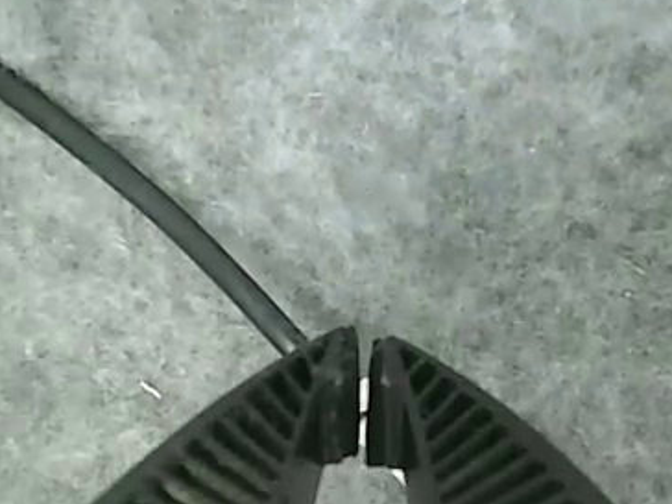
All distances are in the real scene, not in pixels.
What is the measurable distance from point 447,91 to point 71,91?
66 mm

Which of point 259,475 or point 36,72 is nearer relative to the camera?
point 259,475

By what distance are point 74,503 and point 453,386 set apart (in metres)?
0.082

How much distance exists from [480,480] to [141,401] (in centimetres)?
7.9

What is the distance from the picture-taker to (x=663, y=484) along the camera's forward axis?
0.499 ft

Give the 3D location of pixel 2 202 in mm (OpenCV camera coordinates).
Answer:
(-58, -9, 154)

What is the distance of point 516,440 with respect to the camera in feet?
0.336

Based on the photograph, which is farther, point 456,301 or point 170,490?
point 456,301

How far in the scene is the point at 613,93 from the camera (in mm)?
144

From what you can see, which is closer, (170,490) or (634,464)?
(170,490)

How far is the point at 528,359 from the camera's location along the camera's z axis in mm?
151

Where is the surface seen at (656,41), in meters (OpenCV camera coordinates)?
(0.057, -0.037, 0.142)

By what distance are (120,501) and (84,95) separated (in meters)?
0.081

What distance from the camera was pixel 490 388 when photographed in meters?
0.152

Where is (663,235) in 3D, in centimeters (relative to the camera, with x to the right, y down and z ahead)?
(5.9, -0.3, 14.6)

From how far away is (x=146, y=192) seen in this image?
15.0cm

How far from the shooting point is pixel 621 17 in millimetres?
142

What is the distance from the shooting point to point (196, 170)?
151 millimetres

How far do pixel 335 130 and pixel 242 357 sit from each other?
4.4 cm

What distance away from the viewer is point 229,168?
15.0cm

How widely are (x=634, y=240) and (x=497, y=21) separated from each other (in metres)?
0.047
